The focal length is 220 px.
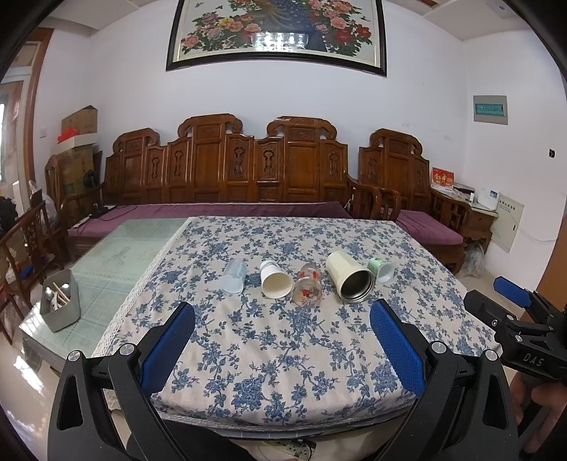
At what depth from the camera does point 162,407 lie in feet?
0.799

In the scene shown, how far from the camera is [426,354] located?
0.066 meters

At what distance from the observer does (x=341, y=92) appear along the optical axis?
4.495 ft

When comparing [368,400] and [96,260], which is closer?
[368,400]

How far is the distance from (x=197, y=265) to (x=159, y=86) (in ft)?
5.589

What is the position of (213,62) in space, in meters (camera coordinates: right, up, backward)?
(-0.547, 1.401, -1.216)

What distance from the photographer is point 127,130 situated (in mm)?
1384

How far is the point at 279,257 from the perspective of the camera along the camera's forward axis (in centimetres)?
66.1

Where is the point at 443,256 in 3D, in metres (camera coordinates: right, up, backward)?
(1.061, -0.103, -1.153)

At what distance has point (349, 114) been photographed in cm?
144.3

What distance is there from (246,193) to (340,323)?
4.248ft

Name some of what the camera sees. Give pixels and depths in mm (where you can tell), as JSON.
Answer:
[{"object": "carved wooden sofa", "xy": [247, 170], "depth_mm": 1526}, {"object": "table", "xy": [124, 255], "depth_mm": 619}, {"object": "clear plastic cup", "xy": [234, 277]}, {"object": "small green-white cup", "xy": [381, 269], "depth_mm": 541}, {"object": "white paper cup", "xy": [274, 283], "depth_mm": 484}, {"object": "cream steel-lined tumbler", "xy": [349, 277]}]

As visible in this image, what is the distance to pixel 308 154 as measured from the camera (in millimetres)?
1516

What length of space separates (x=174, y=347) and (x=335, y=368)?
329mm

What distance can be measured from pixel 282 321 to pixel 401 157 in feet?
5.569

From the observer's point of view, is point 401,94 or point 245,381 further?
point 401,94

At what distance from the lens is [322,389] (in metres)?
0.289

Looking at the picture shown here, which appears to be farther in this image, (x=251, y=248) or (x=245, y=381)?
(x=251, y=248)
